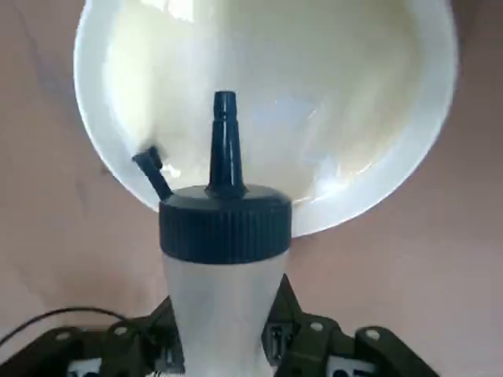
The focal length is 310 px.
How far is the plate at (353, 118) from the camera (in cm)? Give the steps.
Actual size ≈ 18.2 cm
Edges: (82, 118), (445, 118)
Apparent size = 445 - 82 = 363 px
Distance = focal length * actual size / apparent size = 310 * 18.2 / 363 = 15.5 cm
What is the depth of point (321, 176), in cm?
19.9
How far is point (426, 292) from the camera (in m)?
0.325
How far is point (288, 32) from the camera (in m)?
0.138
